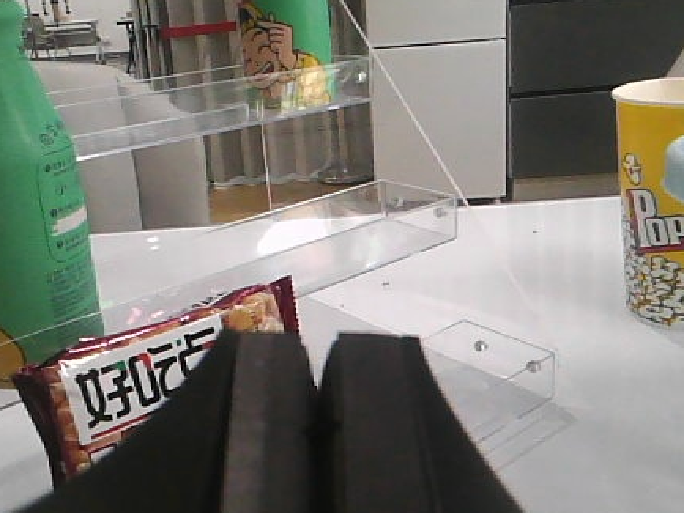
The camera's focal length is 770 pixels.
<question>Who's farther from the camera here, the spot at pixel [579, 315] or the spot at pixel [27, 260]?</question>
<answer>spot at pixel [579, 315]</answer>
<question>Distance of the spot at pixel [106, 392] from the lens? Use inches. No need to be exact. Just the number.</question>
<answer>14</answer>
<question>Measure the spot at pixel [635, 335] to the spot at pixel [106, 392], straight line. Use inches. No need to be exact. Just the number.</question>
<answer>16</answer>
